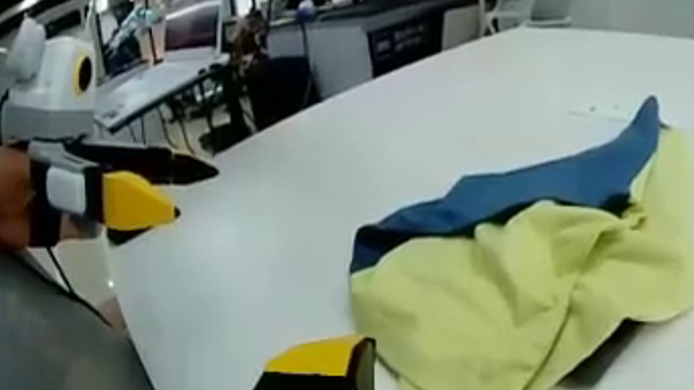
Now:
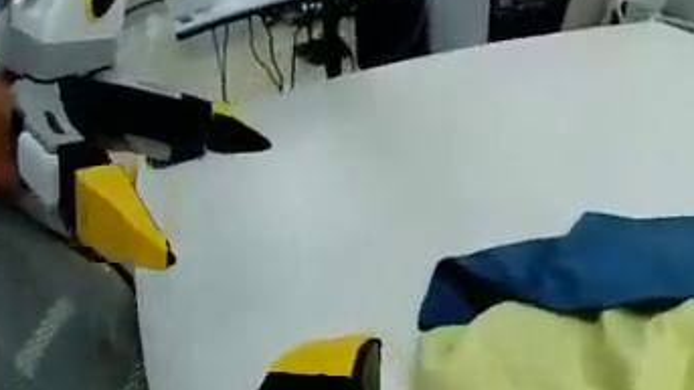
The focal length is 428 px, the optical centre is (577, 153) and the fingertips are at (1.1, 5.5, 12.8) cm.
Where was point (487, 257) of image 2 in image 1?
[391, 218]
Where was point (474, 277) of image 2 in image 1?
[383, 231]
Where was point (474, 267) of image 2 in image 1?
[383, 226]
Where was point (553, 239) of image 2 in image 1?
[439, 199]
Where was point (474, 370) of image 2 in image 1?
[389, 284]
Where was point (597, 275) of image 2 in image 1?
[473, 208]
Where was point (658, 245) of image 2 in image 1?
[520, 182]
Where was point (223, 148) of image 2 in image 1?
[185, 181]
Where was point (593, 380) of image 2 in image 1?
[479, 272]
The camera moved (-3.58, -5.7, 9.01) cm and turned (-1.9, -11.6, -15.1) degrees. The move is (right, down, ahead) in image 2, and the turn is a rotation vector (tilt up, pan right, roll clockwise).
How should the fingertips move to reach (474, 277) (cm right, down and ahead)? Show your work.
In image 1: (383, 231)
Lens distortion: significant, but it mostly cancels in the depth
Without the rotation = (383, 231) rotated by (1.9, 11.6, 15.1) degrees = (469, 173)
Parallax in y = 173 - 277 = -104 px
Pixels from centre = 173 - 153 = 20 px
Depth = (focal length · move down - pixels from centre · move ahead) / parallax = (428 · (-5.7) - 20 · 9.01) / (-104) = (-2439.6 - 180.2) / (-104) = -2619.8 / (-104) = 25.2 cm
Right of the camera ≈ -6.4 cm
Down from the camera ≈ 7.7 cm
Offset = (right, down, depth) - fingertips = (-6.4, 7.7, 25.2) - (1.1, 5.5, 12.8) = (-7.5, 2.2, 12.4) cm
Between the fingers? no
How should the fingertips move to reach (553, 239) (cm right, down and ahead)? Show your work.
In image 1: (439, 199)
Lens distortion: small
Without the rotation = (439, 199) rotated by (1.9, 11.6, 15.1) degrees = (524, 158)
Parallax in y = 158 - 239 = -81 px
Pixels from centre = 158 - 153 = 5 px
Depth = (focal length · move down - pixels from centre · move ahead) / parallax = (428 · (-5.7) - 5 · 9.01) / (-81) = (-2439.6 - 45.05) / (-81) = -2484.65 / (-81) = 30.7 cm
Right of the camera = (x - centre x) · depth / focal length = (553 - 577) · 30.7 / 428 = -1.7 cm
Down from the camera = (y - centre y) · depth / focal length = (239 - 153) · 30.7 / 428 = 6.2 cm
Offset = (right, down, depth) - fingertips = (-1.7, 6.2, 30.7) - (1.1, 5.5, 12.8) = (-2.8, 0.7, 17.9) cm
Between the fingers? no
